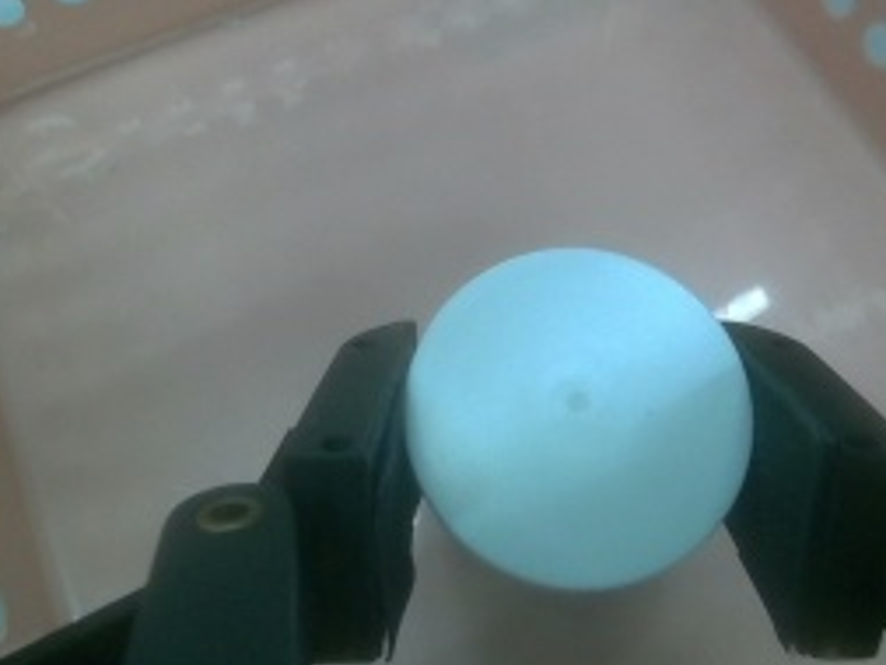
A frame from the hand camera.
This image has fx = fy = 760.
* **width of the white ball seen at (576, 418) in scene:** 3.5 centimetres
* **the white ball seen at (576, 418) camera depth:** 7.5 centimetres
